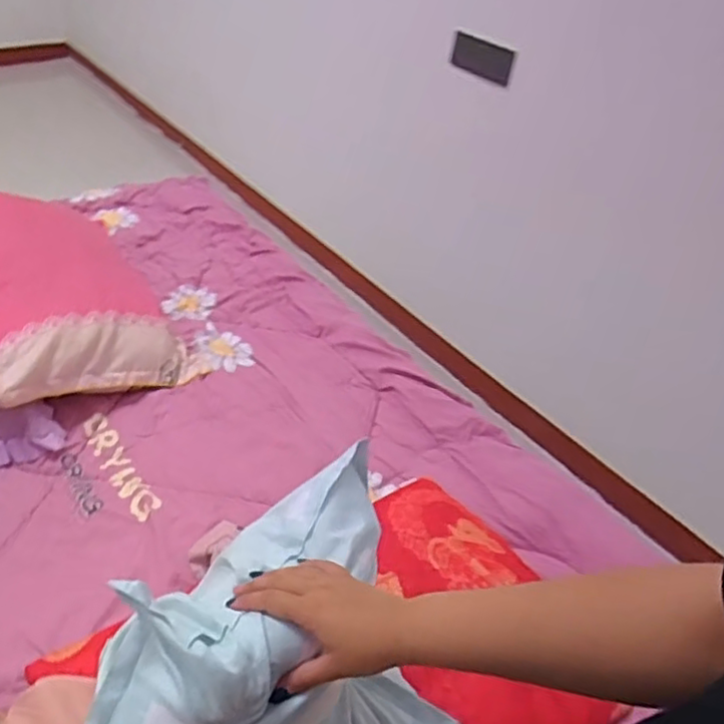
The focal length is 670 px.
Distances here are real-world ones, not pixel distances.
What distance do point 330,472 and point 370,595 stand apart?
0.147 meters

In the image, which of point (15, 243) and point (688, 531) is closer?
point (15, 243)

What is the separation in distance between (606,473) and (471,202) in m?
0.815

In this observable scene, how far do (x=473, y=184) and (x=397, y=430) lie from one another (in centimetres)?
100.4

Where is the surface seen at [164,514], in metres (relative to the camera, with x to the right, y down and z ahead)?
(-0.301, 0.233, 0.960)

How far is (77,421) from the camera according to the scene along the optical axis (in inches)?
42.54

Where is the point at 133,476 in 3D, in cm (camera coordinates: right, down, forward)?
(-36.5, 18.4, 100.5)

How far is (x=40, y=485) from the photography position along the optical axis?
969 millimetres

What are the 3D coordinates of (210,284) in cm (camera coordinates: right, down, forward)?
(-33.8, -16.4, 142.9)

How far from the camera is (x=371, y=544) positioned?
61.4cm

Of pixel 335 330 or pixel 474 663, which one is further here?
pixel 335 330

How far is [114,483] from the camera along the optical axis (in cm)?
99.5

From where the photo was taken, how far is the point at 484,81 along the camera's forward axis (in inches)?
63.42

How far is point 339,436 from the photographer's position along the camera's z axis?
111.8cm

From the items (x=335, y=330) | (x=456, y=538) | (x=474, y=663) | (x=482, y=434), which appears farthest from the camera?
(x=335, y=330)

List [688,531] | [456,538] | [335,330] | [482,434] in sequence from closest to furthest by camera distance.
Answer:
[456,538]
[482,434]
[335,330]
[688,531]

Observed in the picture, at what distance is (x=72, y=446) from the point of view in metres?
1.031

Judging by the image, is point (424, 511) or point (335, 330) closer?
point (424, 511)

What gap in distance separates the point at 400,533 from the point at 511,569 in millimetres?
152

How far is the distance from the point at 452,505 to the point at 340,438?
0.219 metres

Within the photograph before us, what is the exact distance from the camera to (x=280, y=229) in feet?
8.067

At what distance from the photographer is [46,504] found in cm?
94.5

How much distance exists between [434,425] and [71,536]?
61.1cm
